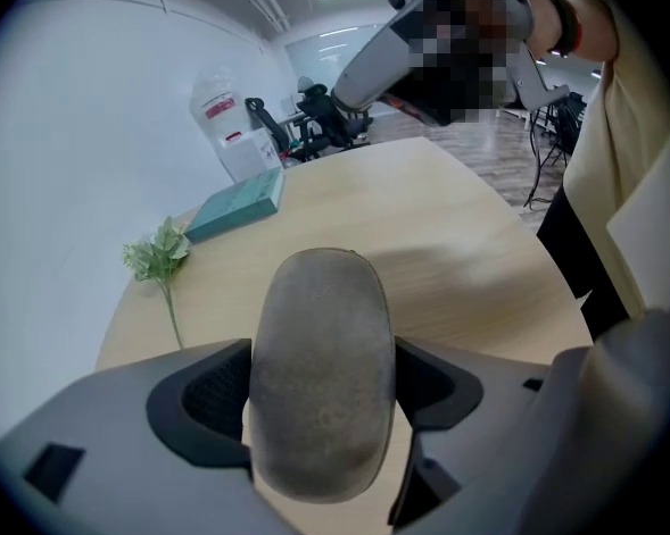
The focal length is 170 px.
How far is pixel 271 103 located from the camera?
6.532ft

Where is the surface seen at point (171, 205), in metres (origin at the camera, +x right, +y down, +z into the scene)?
(-0.811, -0.302, 0.622)

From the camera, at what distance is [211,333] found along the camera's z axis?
0.684ft

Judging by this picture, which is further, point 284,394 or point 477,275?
point 477,275

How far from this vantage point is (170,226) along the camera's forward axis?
27.5 cm

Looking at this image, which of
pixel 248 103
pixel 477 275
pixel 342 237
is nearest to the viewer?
pixel 477 275

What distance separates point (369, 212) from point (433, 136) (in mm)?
3187

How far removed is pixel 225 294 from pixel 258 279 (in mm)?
64

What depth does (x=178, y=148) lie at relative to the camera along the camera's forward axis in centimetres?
62.5

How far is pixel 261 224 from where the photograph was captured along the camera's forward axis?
32.6 centimetres

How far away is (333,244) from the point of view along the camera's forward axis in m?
0.245

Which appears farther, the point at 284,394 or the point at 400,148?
the point at 400,148

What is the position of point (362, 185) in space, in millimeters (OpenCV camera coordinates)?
(55, -159, 316)

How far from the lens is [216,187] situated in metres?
0.953

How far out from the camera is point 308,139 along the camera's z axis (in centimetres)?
170.7

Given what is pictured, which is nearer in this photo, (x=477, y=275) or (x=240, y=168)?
(x=477, y=275)

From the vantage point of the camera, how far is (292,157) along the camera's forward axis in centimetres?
176.3

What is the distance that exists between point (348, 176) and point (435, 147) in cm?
25.4

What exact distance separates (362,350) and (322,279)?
1.49 inches

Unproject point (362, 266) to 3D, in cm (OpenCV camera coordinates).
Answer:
(1.5, -0.1, 9.4)

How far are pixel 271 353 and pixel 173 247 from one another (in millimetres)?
398

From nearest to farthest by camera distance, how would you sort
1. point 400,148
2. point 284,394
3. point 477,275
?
point 284,394, point 477,275, point 400,148

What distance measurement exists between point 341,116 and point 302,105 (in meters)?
0.508
